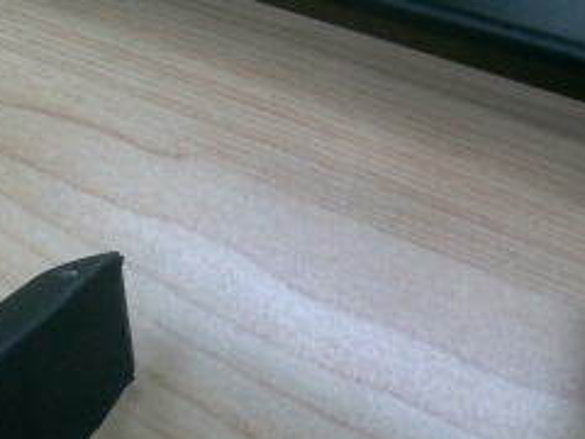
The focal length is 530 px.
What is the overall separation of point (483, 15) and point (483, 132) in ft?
0.085

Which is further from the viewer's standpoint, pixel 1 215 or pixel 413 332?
pixel 1 215

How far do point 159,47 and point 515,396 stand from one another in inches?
4.68

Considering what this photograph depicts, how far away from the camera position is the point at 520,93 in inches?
4.95

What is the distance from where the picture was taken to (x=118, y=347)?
0.266 feet

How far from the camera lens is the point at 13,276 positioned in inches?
4.47

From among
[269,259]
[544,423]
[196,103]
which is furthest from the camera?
[196,103]

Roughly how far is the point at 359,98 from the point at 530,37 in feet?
0.133

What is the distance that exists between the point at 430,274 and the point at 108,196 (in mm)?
72

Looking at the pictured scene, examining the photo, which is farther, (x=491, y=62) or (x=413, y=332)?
(x=491, y=62)

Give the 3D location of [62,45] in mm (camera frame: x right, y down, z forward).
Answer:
(-60, -46, 147)

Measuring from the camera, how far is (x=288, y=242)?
0.112 metres

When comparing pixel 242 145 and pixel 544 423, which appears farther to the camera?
pixel 242 145

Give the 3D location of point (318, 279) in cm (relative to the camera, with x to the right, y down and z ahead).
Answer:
(0.5, 1.2, 10.7)

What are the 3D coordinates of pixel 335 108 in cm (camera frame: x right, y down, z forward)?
(1.1, -2.7, 12.8)

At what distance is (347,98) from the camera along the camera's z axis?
0.424 feet

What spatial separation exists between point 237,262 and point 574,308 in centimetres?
6.8

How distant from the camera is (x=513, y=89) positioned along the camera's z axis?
12.7 cm

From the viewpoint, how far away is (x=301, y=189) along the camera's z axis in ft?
0.386

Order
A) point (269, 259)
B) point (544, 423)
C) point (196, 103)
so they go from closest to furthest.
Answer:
point (544, 423) < point (269, 259) < point (196, 103)

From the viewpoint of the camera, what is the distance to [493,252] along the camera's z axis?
10.6 cm

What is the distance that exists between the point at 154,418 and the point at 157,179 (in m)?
0.052

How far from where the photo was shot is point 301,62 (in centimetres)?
13.7
